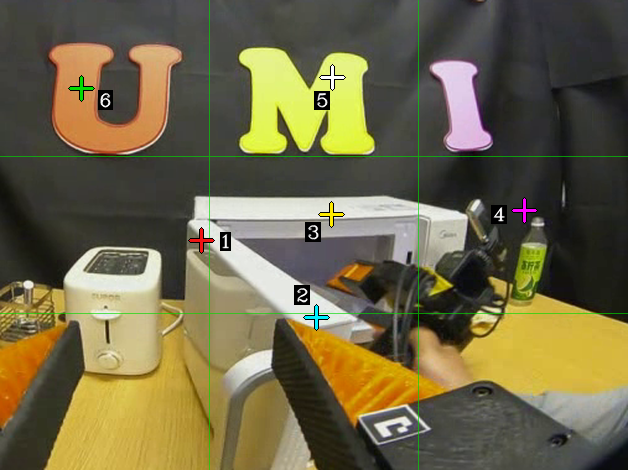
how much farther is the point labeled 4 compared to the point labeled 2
The point labeled 4 is 0.964 m farther back.
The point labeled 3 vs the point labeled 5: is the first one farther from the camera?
no
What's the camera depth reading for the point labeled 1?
The point labeled 1 sits about 0.391 m away.
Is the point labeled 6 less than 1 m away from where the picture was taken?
yes
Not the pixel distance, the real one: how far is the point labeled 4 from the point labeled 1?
Around 1.121 m.
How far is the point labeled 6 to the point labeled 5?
Looks like 0.593 m.
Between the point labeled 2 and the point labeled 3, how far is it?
Around 0.355 m.
